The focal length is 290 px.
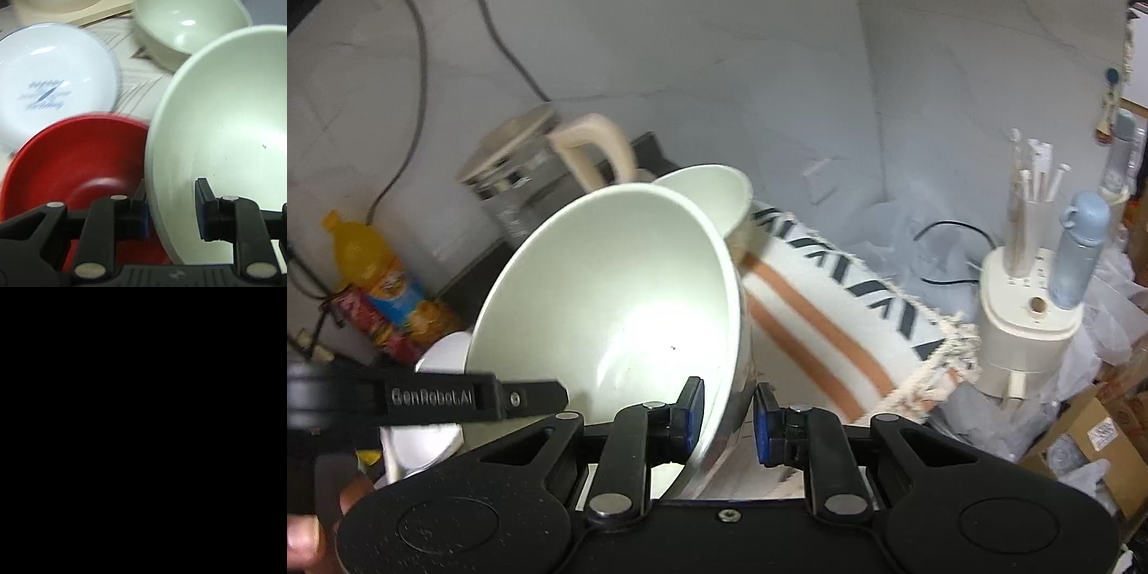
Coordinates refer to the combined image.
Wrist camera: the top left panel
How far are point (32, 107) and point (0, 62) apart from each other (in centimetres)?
7.3

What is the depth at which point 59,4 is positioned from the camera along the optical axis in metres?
0.346

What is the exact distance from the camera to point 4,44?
0.326 m

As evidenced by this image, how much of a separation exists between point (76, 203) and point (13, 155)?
0.091 meters

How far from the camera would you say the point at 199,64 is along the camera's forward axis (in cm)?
15.2

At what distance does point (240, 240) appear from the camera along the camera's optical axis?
74 mm

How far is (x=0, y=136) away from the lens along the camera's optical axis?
0.971 feet

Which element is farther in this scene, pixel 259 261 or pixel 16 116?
pixel 16 116

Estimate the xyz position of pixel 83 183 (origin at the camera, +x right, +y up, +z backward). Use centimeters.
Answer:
(-6.1, -4.1, -29.1)

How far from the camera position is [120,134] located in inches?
10.37

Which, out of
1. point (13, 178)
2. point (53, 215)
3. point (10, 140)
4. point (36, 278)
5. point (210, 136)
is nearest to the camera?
point (36, 278)

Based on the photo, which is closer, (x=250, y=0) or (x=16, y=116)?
(x=16, y=116)

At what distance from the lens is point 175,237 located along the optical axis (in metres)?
0.136

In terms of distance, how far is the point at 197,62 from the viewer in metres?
0.150

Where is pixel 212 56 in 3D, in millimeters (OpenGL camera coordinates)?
(38, 48, -155)

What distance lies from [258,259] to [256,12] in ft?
3.696

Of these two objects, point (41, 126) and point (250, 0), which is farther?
point (250, 0)

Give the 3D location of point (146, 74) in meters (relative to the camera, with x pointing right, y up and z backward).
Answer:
(0.003, 0.089, -0.372)

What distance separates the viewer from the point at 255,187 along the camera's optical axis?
189mm

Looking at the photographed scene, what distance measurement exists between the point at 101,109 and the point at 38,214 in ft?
0.794

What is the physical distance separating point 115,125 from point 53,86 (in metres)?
0.131

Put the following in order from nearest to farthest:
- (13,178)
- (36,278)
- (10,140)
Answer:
1. (36,278)
2. (13,178)
3. (10,140)

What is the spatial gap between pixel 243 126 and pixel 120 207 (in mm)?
123
